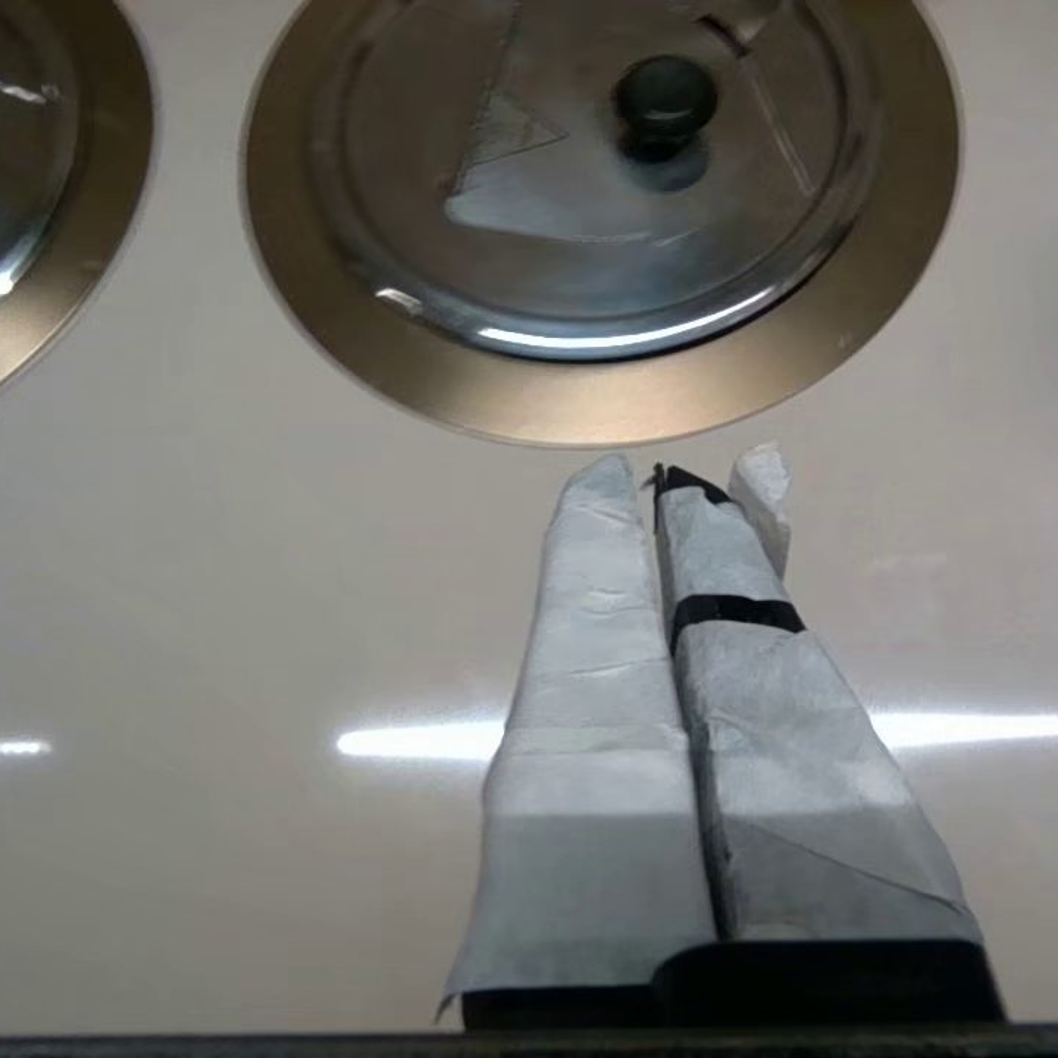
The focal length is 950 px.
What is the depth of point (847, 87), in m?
0.396
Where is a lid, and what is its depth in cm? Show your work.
Location: (592, 156)
Edge pixels: (316, 180), (872, 180)
Size in pixels = 872 − 316 = 556 px
Actual size ≈ 23.1 cm
Distance from the camera = focal length × actual size / size in pixels = 950 × 23.1 / 556 = 39.5 cm
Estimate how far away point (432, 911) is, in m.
0.310
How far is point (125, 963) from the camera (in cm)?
31.1
